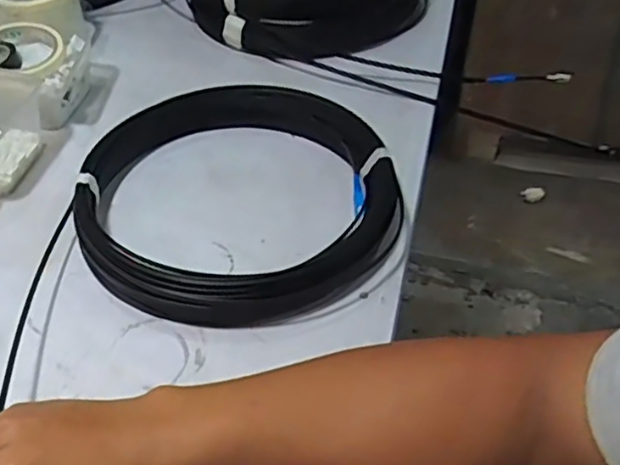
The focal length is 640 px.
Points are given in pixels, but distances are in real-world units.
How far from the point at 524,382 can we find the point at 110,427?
9.21 inches

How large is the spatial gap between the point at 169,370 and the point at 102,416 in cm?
12.5

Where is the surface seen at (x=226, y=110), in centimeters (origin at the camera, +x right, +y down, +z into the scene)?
(-8.6, -12.3, 65.4)

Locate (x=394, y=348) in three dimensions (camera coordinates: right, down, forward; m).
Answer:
(0.052, 0.073, 0.415)

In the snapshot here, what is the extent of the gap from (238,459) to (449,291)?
117.3cm

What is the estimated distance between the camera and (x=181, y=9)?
855 millimetres

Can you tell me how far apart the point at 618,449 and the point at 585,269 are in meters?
1.248

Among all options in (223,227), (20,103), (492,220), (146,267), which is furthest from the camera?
(492,220)

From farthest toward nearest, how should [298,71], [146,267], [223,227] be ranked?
1. [298,71]
2. [223,227]
3. [146,267]

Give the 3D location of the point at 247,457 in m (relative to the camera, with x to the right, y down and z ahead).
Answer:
(-0.035, 0.126, 0.354)

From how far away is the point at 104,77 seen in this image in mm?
748

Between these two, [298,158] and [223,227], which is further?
[298,158]

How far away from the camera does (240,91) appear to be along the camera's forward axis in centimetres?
64.7

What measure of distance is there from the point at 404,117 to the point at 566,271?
0.961 m

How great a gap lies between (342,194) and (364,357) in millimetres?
217

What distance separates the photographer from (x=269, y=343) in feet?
1.589

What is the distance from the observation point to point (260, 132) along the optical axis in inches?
26.40

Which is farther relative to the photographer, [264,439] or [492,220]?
[492,220]

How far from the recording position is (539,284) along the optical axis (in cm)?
148.8

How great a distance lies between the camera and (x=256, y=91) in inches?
25.60

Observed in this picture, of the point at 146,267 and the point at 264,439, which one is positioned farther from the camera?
the point at 146,267

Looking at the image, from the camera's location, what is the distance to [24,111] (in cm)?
63.5

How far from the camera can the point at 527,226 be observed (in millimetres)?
1612
